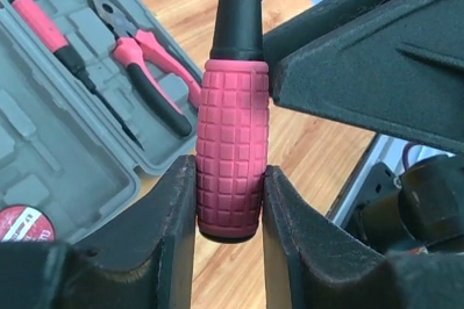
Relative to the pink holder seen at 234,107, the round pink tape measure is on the left in the image.
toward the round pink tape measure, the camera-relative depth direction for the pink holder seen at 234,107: farther
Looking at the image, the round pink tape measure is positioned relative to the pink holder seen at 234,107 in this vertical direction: down.
